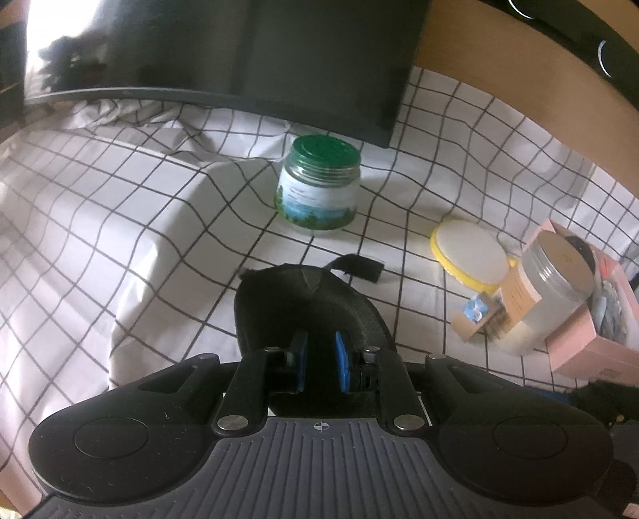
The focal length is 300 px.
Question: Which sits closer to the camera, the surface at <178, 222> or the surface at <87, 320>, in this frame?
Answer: The surface at <87, 320>

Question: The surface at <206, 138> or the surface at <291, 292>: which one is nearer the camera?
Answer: The surface at <291, 292>

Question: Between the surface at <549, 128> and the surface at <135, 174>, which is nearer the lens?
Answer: The surface at <135, 174>

